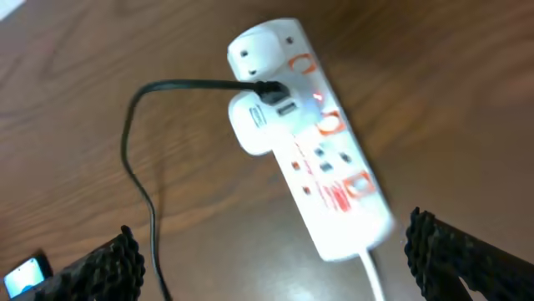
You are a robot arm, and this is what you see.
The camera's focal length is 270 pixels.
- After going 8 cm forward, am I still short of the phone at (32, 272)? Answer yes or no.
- yes
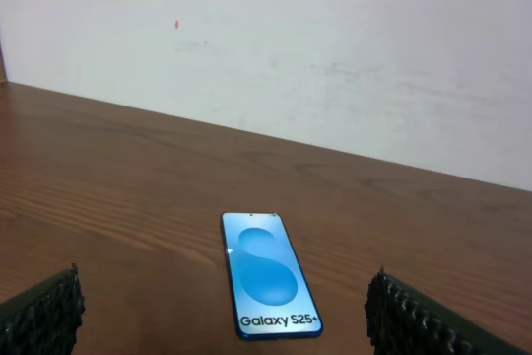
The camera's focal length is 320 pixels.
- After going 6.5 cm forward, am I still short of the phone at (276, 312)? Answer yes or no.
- yes
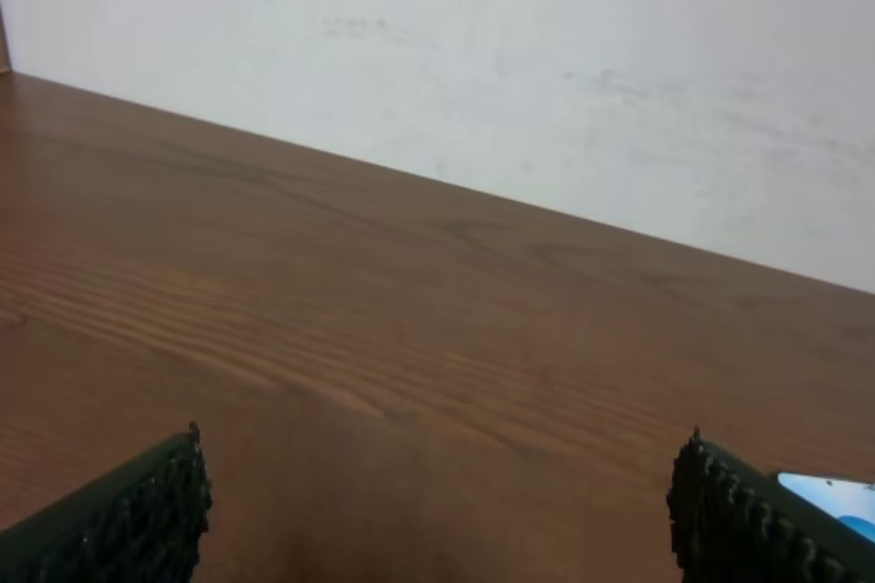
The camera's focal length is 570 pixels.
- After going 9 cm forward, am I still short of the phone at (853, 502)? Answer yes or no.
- yes
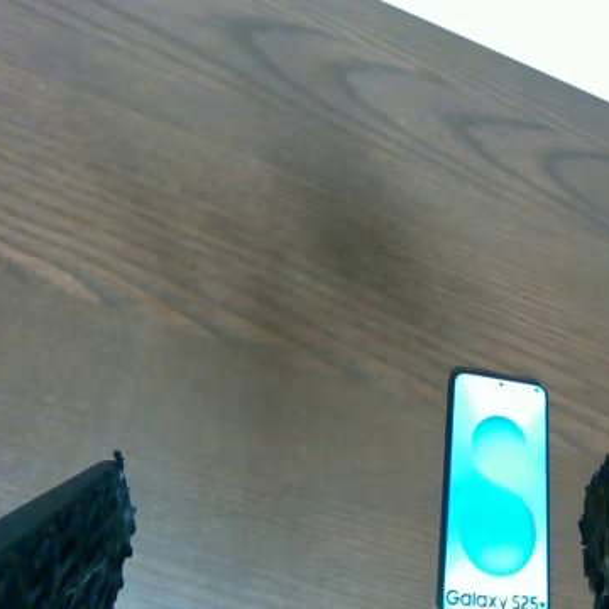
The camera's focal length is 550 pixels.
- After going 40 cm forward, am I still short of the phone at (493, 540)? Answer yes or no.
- no
